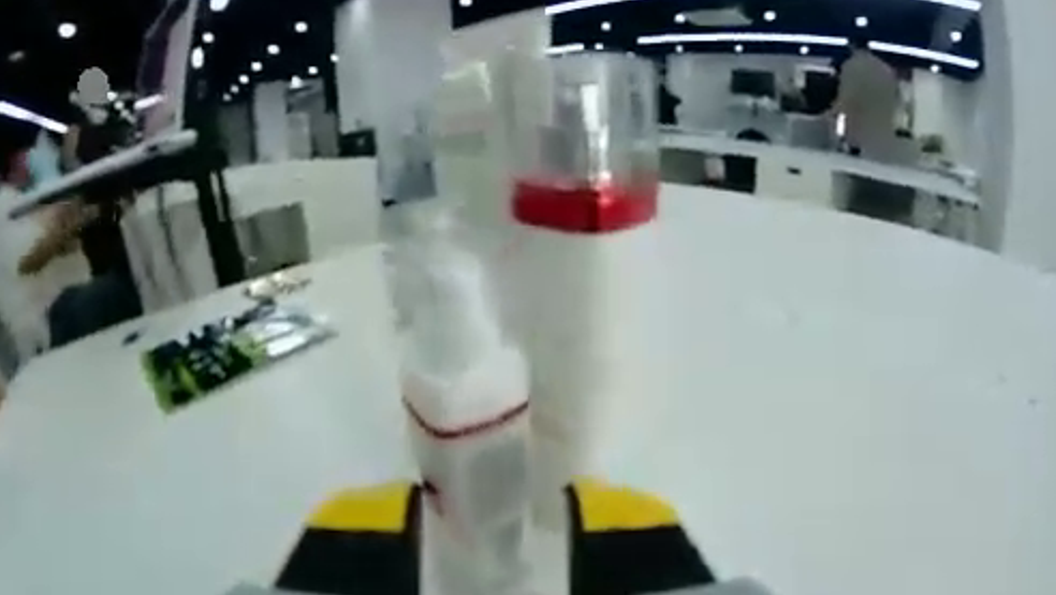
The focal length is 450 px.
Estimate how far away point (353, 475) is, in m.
0.19
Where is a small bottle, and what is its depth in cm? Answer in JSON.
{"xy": [462, 370], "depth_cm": 9.7}
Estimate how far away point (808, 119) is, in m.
2.39
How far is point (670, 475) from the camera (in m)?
0.18
